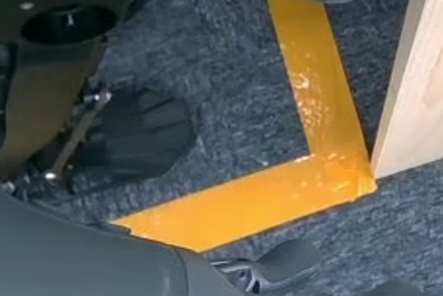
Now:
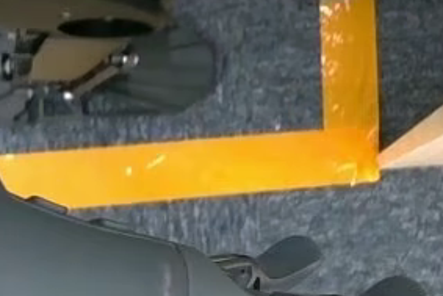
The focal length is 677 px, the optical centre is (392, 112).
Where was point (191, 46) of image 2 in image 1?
[163, 104]
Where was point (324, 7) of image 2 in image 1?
[282, 41]
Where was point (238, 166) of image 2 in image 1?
[235, 211]
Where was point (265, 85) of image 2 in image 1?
[243, 126]
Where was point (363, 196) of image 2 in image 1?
[366, 209]
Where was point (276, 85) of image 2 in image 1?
[254, 124]
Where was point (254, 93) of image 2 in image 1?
[234, 136]
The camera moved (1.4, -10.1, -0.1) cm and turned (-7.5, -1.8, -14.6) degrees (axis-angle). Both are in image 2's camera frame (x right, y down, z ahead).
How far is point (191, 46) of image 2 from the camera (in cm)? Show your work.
In image 1: (163, 104)
Lens distortion: small
With the camera's turn undone = (163, 104) rotated by (7.5, 1.8, 14.6) degrees = (204, -39)
Shift in y = -39 − 46 = -85 px
Pixels from centre = -39 − 112 = -151 px
Depth = (focal length × move down − pixels from centre × move ahead) ÷ shift = (677 × (-10.1) − (-151) × (-0.1)) ÷ (-85) = (-6837.7 − 15.1) ÷ (-85) = -6852.8 ÷ (-85) = 80.6 cm
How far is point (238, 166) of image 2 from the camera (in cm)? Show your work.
In image 1: (235, 211)
Lens distortion: small
With the camera's turn undone = (235, 211) rotated by (7.5, 1.8, 14.6) degrees = (250, 83)
Shift in y = 83 − 166 = -83 px
Pixels from centre = 83 − 112 = -29 px
Depth = (focal length × move down − pixels from centre × move ahead) ÷ shift = (677 × (-10.1) − (-29) × (-0.1)) ÷ (-83) = (-6837.7 − 2.9) ÷ (-83) = -6840.6 ÷ (-83) = 82.4 cm
